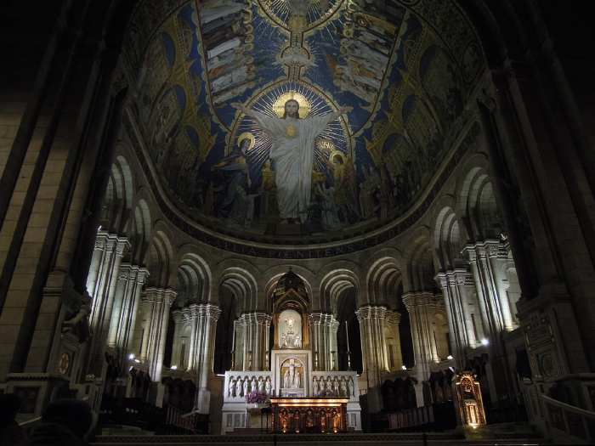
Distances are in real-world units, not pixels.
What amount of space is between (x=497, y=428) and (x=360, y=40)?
53.3 ft

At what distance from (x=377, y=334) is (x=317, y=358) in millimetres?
3342

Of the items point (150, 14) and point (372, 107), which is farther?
point (372, 107)

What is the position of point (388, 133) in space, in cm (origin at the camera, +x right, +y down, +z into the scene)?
(465, -459, 2262)

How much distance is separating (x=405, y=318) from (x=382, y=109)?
12.2 meters

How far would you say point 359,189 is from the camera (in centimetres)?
2502

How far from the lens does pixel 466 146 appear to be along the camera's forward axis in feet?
56.4

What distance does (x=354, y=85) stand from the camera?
2203 centimetres

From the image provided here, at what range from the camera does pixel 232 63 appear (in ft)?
67.6

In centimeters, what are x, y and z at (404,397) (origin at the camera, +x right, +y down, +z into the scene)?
(489, 799, 2019)

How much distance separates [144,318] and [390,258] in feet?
40.9

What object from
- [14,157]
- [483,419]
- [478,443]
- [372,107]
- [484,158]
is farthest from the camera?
[372,107]

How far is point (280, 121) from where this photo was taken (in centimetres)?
2417

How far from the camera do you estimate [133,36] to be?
47.5 ft

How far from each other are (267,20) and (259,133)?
6.31 metres

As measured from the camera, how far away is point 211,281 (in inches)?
899

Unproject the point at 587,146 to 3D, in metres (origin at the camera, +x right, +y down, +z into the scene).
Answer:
(7.25, -1.91, 10.99)

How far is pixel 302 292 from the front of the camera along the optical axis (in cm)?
2211

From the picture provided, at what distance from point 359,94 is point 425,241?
8.09 metres

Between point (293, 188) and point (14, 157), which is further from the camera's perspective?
point (293, 188)

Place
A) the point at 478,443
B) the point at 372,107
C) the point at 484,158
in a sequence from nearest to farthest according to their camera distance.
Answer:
the point at 478,443 → the point at 484,158 → the point at 372,107

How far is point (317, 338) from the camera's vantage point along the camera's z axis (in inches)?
902

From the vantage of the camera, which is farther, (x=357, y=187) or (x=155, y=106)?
(x=357, y=187)
